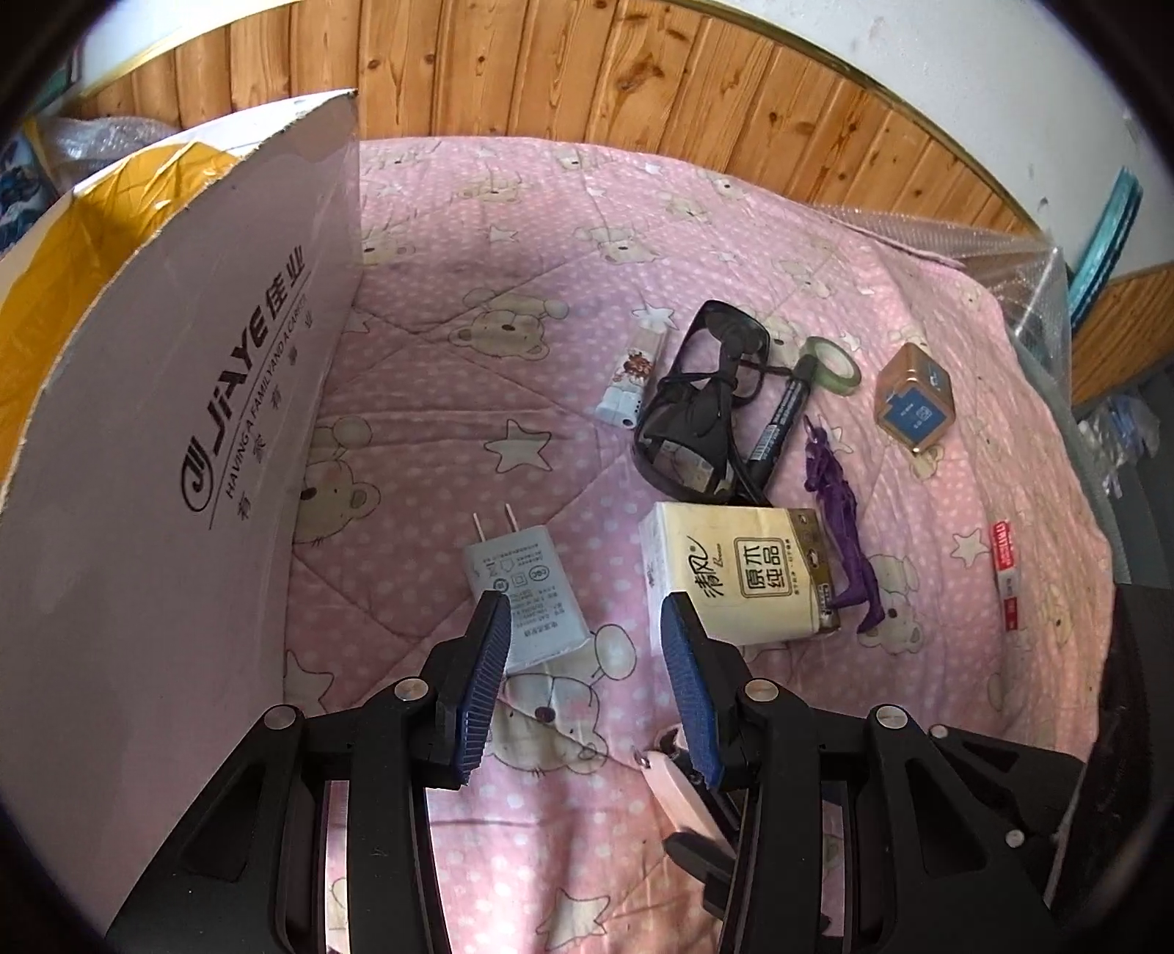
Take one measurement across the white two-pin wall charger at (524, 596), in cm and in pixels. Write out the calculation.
True size ≈ 4.3 cm
Edge pixels: (500, 537), (550, 659)
Apparent size = √((550 − 500)² + (659 − 537)²) = 132 px
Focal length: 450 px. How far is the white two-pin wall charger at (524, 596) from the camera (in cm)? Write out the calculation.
Distance = focal length × true size / apparent size = 450 × 4.3 / 132 = 14.7 cm
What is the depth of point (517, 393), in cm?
20.7
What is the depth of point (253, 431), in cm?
11.1
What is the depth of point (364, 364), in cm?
20.0
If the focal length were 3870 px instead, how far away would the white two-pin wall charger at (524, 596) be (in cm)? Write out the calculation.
Distance = focal length × true size / apparent size = 3870 × 4.3 / 132 = 126.1 cm
